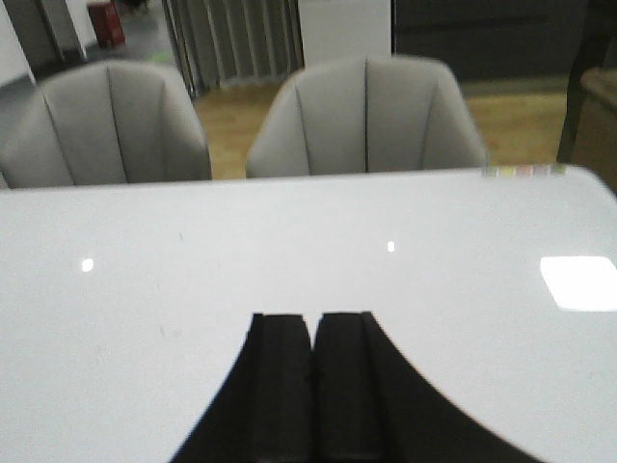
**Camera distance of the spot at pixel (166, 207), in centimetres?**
82 cm

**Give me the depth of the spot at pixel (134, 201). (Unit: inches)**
34 in

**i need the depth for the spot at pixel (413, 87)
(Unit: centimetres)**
93 cm

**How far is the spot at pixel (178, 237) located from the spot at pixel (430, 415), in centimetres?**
70 cm

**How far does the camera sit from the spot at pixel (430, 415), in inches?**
3 in

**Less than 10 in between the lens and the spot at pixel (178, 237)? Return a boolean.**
False

